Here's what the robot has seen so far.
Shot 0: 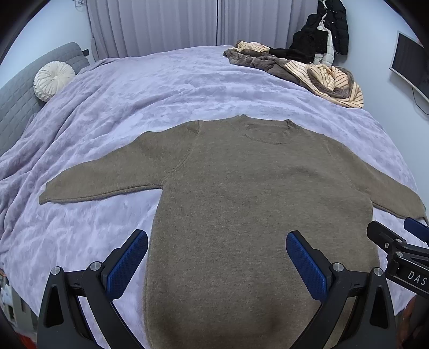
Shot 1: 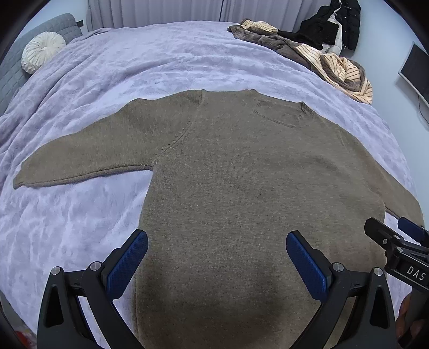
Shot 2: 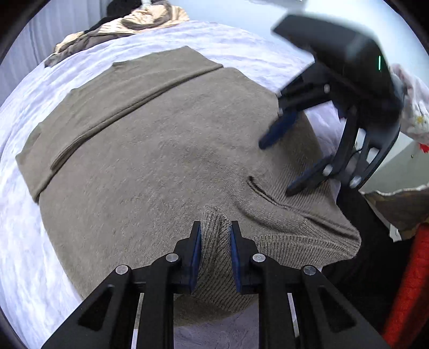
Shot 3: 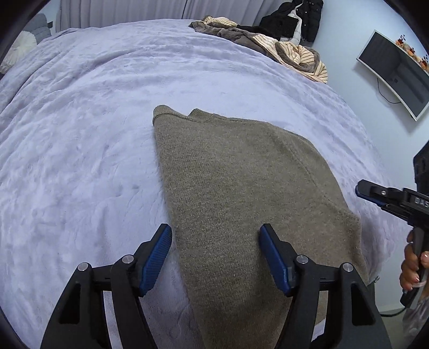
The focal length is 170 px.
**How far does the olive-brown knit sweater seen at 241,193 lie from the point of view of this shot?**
Approximately 14.0 cm

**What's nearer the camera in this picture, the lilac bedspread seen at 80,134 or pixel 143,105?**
The lilac bedspread seen at 80,134

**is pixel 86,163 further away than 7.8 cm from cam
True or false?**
True

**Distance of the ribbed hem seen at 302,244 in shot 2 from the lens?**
Approximately 13.4 cm

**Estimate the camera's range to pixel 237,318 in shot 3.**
Approximately 8.9 cm

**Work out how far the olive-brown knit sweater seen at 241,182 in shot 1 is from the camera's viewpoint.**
Approximately 21.6 cm

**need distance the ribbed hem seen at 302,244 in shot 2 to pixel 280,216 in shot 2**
Approximately 3.6 cm

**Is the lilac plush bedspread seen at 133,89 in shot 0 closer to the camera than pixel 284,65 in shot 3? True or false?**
False

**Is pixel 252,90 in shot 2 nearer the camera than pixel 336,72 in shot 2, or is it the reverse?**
Pixel 336,72 in shot 2

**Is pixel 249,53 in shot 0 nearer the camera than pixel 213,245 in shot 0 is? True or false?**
False

